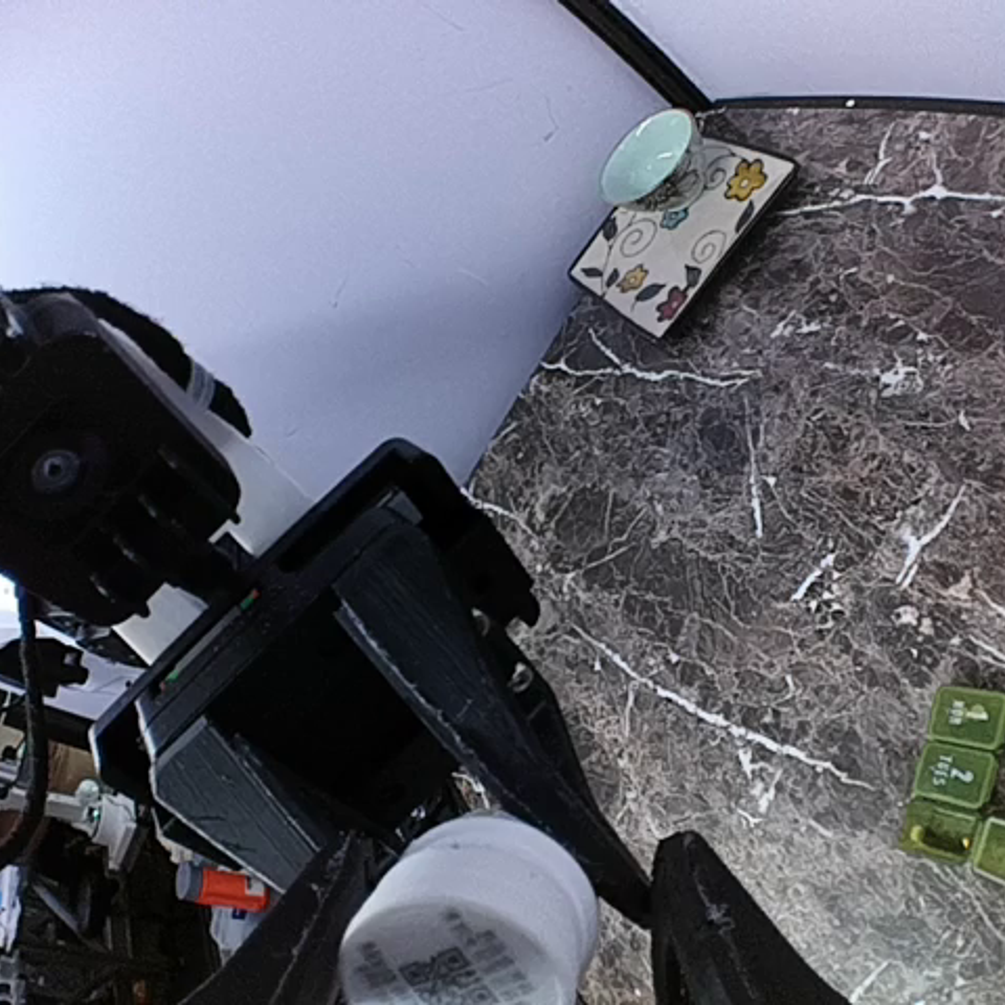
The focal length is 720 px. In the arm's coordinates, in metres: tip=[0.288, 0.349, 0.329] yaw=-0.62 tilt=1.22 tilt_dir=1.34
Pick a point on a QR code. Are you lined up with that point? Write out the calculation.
QR code: pixel (449, 978)
Spot straight below the gripper: (573, 872)
Error right in the picture ~ 0.017 m, ignoring height (the point only appears left of the landing spot because of the viewpoint)
Error up in the picture ~ -0.015 m
Picture right, in the arm's axes = (cos(yaw), sin(yaw)) = (cos(-0.62), sin(-0.62)) = (0.814, -0.581)
Picture up, in the arm's axes = (-sin(yaw), cos(yaw)) = (0.581, 0.814)
Move = error right * picture right + error up * picture up = 0.017 * (0.814, -0.581) + (-0.015) * (0.581, 0.814) = (0.005, -0.022) m
New position = tip + move = (0.288, 0.349) + (0.005, -0.022) = (0.293, 0.327) m
Length of the move = sqrt(0.005**2 + (-0.022)**2) = 0.023 m
Lined up (within 0.02 m)? 0.023 >= 0.02, so no
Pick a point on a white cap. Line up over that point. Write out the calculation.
White cap: pixel (484, 916)
Spot straight below the gripper: (573, 872)
Error right in the picture ~ 0.022 m, ignoring height (the point only appears left of the landing spot because of the viewpoint)
Error up in the picture ~ -0.009 m
Picture right, in the arm's axes = (cos(yaw), sin(yaw)) = (cos(-0.62), sin(-0.62)) = (0.814, -0.581)
Picture up, in the arm's axes = (-sin(yaw), cos(yaw)) = (0.581, 0.814)
Move = error right * picture right + error up * picture up = 0.022 * (0.814, -0.581) + (-0.009) * (0.581, 0.814) = (0.013, -0.020) m
New position = tip + move = (0.288, 0.349) + (0.013, -0.020) = (0.301, 0.329) m
Length of the move = sqrt(0.013**2 + (-0.020)**2) = 0.024 m
Already lined up (within 0.02 m)? 0.024 >= 0.02, so no
